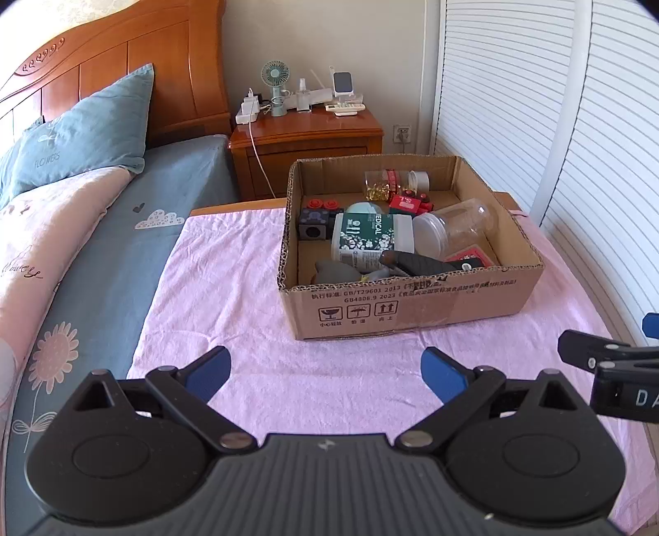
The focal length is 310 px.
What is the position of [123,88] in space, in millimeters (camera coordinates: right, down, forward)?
(-691, -647, 729)

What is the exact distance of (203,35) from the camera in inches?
29.34

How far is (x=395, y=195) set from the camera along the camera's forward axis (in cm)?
40.7

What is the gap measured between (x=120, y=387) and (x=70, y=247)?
2.259ft

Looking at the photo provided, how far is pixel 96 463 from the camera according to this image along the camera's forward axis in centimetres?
4.1

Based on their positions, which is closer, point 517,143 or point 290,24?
point 517,143

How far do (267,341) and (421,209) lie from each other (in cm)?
24.5

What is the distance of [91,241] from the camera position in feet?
1.905

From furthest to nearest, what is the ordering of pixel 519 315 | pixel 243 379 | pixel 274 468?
pixel 519 315, pixel 243 379, pixel 274 468

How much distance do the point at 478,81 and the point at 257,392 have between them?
1.068 m

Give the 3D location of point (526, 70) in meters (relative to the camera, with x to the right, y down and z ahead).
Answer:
(0.517, -0.530, 0.522)

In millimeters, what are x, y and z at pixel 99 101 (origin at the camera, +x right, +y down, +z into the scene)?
(-765, -593, 693)

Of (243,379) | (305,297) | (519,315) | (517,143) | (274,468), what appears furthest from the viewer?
(517,143)

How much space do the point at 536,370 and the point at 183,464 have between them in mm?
322

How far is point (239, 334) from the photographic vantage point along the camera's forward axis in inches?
11.98

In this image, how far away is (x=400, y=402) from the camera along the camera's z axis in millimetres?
247

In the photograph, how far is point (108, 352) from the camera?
38.5cm

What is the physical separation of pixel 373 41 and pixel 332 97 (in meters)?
0.331

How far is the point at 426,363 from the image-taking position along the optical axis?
131 mm

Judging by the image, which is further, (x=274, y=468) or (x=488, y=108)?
(x=488, y=108)

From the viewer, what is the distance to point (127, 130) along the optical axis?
29.23 inches

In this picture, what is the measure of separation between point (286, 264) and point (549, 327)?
30.0 cm

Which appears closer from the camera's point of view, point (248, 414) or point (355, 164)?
point (248, 414)
